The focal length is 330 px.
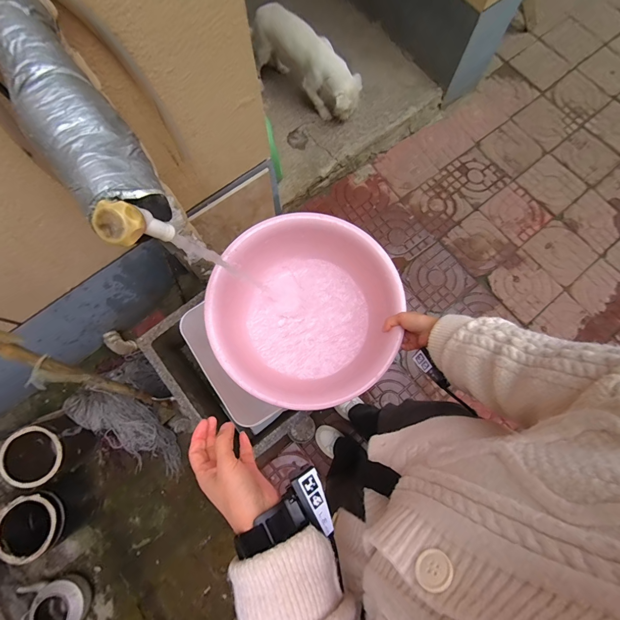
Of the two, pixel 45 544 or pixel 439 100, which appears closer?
pixel 45 544

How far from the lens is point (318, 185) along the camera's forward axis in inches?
56.71

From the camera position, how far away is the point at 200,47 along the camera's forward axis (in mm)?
629

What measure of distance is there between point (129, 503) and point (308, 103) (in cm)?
179.7

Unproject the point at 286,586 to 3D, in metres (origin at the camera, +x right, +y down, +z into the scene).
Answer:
(-0.020, 0.233, 0.276)

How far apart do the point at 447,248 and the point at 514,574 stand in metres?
1.409

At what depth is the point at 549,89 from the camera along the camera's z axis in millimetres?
1692

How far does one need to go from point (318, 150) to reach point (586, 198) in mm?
1265

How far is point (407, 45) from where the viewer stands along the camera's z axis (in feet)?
4.861

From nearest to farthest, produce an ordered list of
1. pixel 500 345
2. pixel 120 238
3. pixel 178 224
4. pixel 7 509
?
pixel 120 238
pixel 500 345
pixel 178 224
pixel 7 509

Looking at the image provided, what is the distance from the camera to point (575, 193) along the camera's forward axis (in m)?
1.544

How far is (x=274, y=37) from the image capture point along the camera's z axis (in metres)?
1.261

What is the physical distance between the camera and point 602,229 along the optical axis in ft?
4.889

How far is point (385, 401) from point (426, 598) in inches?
44.24

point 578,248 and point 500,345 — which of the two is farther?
point 578,248

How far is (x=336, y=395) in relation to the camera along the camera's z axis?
589 millimetres

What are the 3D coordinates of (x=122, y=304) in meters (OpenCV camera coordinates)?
(-0.652, -0.018, 1.145)

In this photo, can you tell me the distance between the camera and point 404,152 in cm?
153.6

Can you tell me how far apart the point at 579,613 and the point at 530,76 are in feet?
7.688

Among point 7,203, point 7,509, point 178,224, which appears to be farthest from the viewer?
point 7,509

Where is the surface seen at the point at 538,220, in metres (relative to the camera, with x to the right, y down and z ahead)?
(1.040, -0.406, 1.496)

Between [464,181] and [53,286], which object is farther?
[464,181]

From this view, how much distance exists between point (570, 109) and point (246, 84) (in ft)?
5.962
